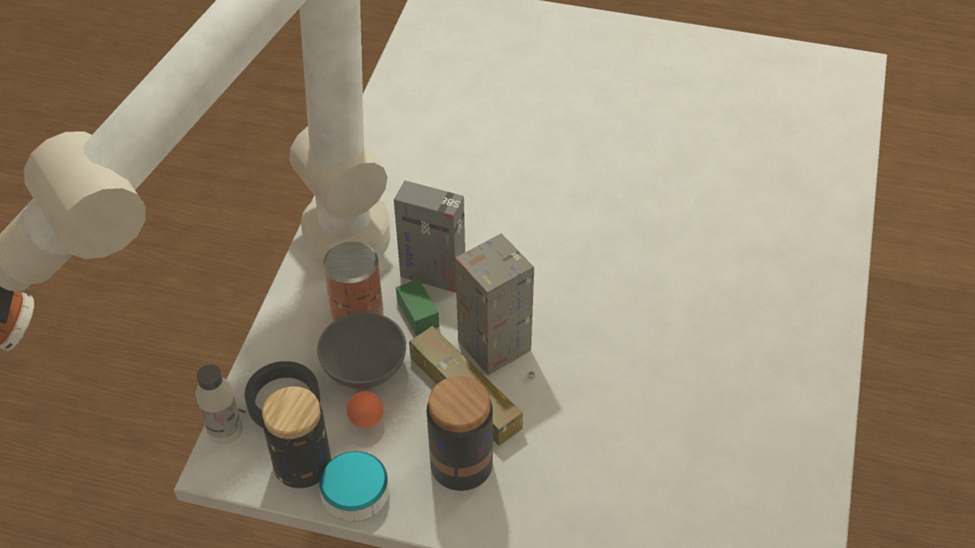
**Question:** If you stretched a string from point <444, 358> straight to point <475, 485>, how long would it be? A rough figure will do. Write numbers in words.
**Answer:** eighteen centimetres

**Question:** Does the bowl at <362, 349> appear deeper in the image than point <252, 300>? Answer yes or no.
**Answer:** no

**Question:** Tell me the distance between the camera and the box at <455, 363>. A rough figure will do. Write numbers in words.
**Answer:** one hundred sixty-seven centimetres

